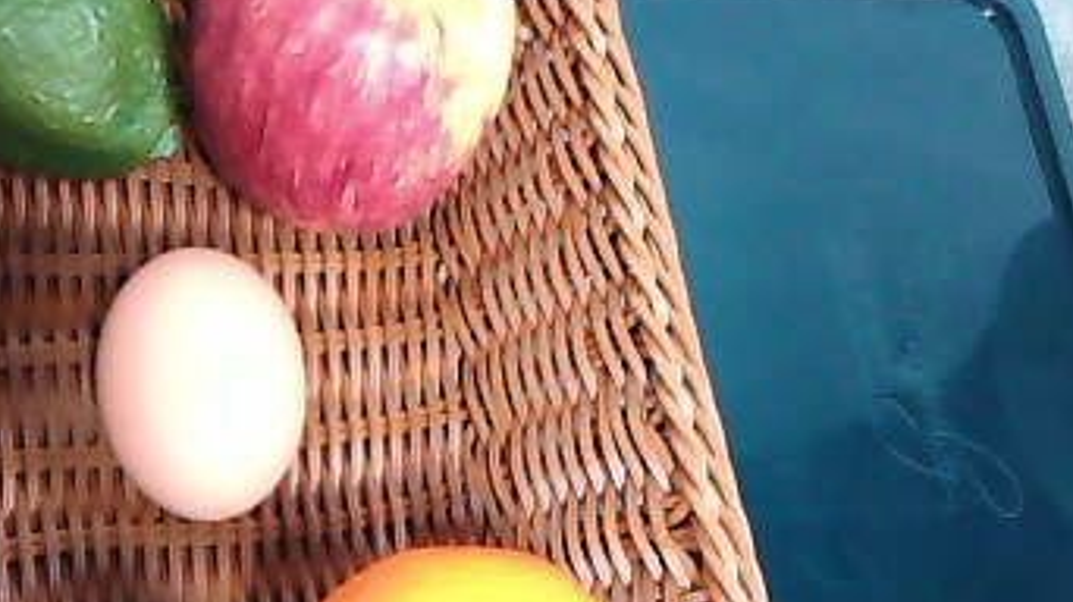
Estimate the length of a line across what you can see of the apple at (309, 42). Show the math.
Physical size ≈ 6.8 cm
Edges: (195, 4), (498, 105)
Size in the image = √((498 - 195)² + (105 - 4)²) = 319 px
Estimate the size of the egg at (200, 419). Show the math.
Physical size ≈ 5.7 cm
Edges: (200, 249), (200, 518)
Size in the image = 518 - 249 = 269 px
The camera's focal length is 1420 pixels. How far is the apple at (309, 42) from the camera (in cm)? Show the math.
Distance from the camera = focal length × physical size / size in the image = 1420 × 6.8 / 319 = 30.3 cm
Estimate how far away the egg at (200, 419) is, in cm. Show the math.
Distance from the camera = focal length × physical size / size in the image = 1420 × 5.7 / 269 = 30.1 cm
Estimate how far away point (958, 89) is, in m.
0.447
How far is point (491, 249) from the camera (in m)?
0.347
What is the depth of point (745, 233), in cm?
40.3
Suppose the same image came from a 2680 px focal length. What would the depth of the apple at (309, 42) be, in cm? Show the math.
Distance from the camera = focal length × physical size / size in the image = 2680 × 6.8 / 319 = 57.1 cm
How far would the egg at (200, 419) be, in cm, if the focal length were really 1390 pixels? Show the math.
Distance from the camera = focal length × physical size / size in the image = 1390 × 5.7 / 269 = 29.5 cm
